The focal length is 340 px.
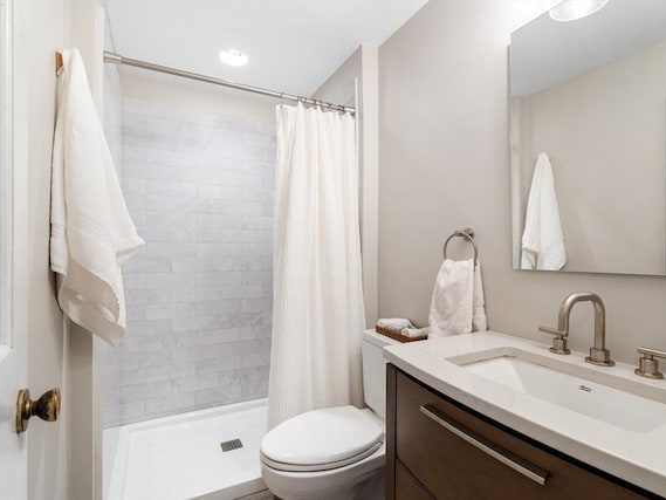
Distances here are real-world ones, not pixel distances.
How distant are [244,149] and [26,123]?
204cm

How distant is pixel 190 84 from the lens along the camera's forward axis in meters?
2.44

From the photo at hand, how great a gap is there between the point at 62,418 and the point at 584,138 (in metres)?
1.87

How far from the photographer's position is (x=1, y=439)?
0.48m

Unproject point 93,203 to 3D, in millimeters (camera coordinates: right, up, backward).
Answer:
(-713, 139, -1031)

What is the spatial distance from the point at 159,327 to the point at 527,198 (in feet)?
7.55

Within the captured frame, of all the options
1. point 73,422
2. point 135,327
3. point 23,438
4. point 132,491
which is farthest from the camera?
point 135,327

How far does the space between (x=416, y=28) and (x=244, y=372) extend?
97.1 inches

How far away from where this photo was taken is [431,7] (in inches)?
61.1

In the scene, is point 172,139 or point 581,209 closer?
point 581,209

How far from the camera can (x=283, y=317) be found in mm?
1690

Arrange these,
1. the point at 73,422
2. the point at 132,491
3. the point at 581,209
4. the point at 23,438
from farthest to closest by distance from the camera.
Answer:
the point at 132,491 > the point at 73,422 > the point at 581,209 > the point at 23,438

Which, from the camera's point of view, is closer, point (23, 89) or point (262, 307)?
point (23, 89)

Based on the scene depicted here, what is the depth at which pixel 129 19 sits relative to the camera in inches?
69.4

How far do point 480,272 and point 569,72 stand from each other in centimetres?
72

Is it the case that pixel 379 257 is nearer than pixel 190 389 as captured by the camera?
Yes

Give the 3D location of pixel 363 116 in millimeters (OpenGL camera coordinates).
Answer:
(175, 755, -1906)

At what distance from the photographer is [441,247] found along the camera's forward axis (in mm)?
1489

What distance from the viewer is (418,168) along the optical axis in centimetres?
163

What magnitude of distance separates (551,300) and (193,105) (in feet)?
8.29

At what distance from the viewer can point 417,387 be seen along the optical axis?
2.82ft

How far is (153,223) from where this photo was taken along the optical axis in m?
2.32

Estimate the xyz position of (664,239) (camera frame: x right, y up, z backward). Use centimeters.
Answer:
(83, 3, -82)
